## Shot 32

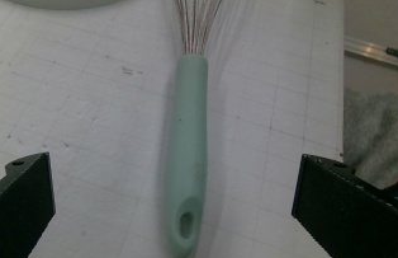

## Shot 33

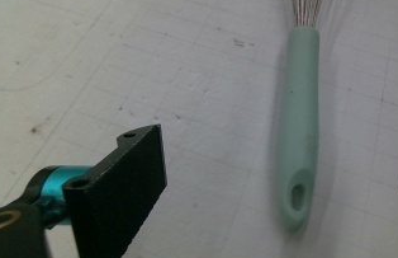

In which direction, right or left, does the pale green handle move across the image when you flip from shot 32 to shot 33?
right
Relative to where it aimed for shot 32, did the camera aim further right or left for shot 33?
left
